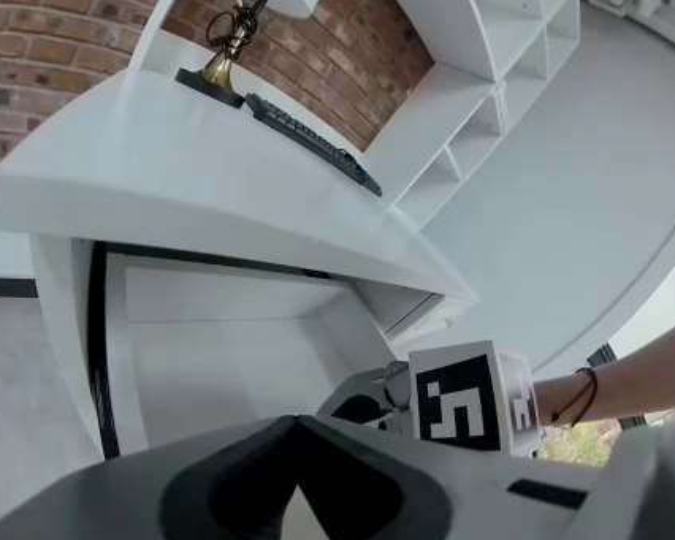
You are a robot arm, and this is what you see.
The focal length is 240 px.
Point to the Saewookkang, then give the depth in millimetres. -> This photo doesn't show any Saewookkang.
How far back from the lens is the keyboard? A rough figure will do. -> 479 millimeters.
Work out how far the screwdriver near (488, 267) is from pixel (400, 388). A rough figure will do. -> This image doesn't seem to have a screwdriver in it.
